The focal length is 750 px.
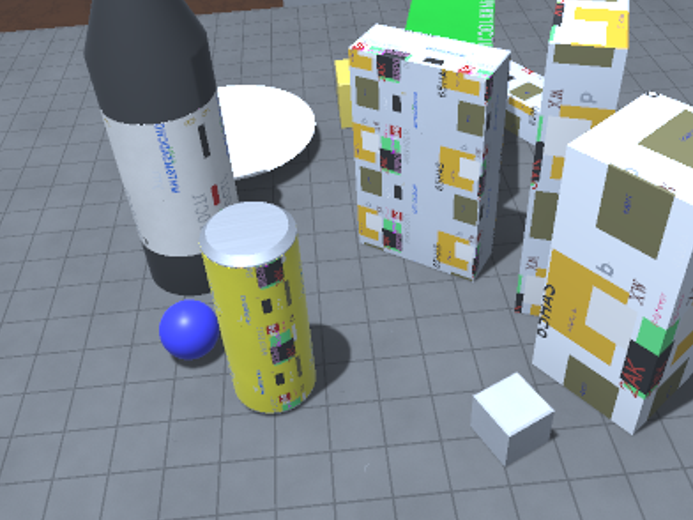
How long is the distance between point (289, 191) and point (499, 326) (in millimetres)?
223

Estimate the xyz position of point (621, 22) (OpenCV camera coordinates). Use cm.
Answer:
(14.8, -12.8, 39.7)

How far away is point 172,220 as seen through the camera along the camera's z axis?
50.6 centimetres

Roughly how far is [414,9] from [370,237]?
0.567ft

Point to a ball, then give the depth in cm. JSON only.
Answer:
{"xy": [190, 329], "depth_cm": 48.6}

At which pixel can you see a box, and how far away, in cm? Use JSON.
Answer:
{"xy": [570, 110], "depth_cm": 40.9}

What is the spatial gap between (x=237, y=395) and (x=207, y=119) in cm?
17.6

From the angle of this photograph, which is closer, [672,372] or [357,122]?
[672,372]

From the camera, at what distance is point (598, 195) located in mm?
377

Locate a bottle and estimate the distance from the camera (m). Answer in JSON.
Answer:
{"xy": [151, 76], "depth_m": 0.432}

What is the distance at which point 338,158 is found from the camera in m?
0.673

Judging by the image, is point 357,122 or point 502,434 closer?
point 502,434

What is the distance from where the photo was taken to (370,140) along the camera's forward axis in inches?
20.23

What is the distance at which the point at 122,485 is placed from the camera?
44.6 centimetres

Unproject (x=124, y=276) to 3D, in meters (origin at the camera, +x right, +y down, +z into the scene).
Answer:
(-0.171, 0.013, 0.575)

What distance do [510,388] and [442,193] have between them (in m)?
0.141

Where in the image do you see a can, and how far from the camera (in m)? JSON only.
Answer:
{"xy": [260, 303], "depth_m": 0.405}

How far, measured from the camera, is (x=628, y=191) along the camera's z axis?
0.361 meters

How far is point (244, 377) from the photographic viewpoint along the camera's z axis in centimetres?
45.3

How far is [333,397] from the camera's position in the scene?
48.3cm
